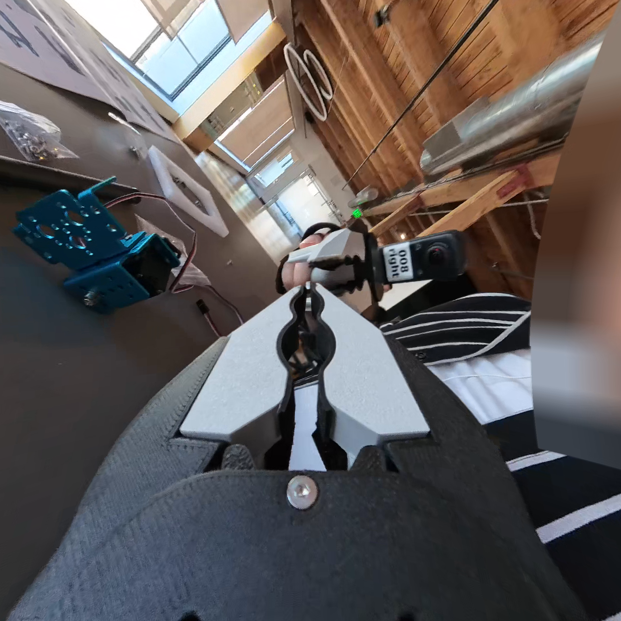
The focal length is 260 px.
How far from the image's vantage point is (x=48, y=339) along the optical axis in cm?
13.1

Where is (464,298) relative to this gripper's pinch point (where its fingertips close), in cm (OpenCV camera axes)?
(20.8, -0.2, 19.8)

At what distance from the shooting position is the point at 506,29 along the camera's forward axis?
6.415 feet

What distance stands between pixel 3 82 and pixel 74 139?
0.05 metres

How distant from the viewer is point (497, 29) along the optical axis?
2000 millimetres

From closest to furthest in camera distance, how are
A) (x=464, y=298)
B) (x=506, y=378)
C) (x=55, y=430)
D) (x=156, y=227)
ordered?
(x=55, y=430), (x=506, y=378), (x=156, y=227), (x=464, y=298)

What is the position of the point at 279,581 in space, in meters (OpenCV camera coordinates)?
(-0.005, 0.042, 0.040)

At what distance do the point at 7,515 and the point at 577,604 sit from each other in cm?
15.5

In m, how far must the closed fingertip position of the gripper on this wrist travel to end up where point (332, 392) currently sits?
0.09

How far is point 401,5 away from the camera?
2875mm

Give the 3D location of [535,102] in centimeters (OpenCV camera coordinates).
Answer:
(148.0, -137.3, 171.7)

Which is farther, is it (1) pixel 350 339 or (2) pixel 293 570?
(1) pixel 350 339

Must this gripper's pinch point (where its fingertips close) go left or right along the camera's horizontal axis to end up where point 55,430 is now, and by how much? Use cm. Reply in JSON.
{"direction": "left", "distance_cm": 11.0}

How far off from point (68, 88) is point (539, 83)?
8.255 ft

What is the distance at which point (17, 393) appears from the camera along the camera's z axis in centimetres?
10.9

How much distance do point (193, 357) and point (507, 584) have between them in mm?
213

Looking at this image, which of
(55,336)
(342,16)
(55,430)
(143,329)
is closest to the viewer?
(55,430)

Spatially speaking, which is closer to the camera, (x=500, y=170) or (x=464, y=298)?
(x=464, y=298)

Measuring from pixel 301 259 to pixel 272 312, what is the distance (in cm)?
10.5

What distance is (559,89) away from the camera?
5.058ft

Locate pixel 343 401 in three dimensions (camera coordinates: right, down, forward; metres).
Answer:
(0.009, 0.025, 0.072)

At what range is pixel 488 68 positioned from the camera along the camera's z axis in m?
2.59

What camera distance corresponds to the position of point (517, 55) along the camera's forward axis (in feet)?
6.54

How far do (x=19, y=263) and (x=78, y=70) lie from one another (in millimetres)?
361

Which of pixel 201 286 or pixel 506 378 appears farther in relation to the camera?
pixel 201 286

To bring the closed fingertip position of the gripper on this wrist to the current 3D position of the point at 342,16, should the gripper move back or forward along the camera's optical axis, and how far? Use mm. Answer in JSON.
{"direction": "forward", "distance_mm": 3625}

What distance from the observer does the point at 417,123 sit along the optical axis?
4.16 meters
